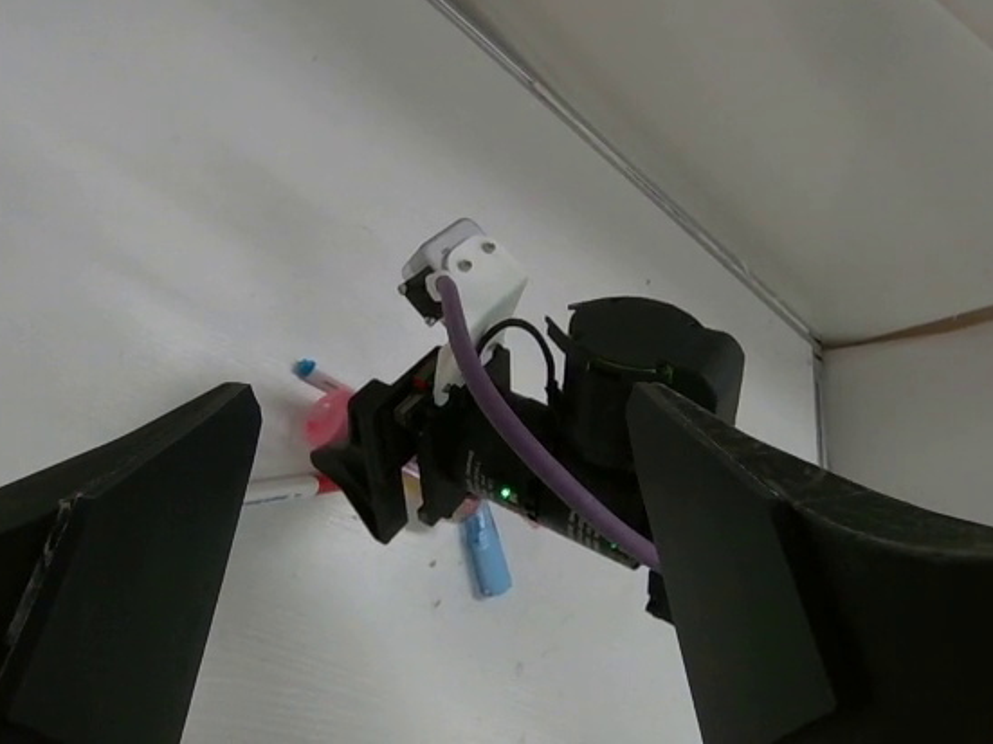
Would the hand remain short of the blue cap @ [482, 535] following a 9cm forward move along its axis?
yes
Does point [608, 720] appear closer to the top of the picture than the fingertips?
no
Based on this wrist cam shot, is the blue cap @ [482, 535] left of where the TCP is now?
no
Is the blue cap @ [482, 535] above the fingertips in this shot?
no
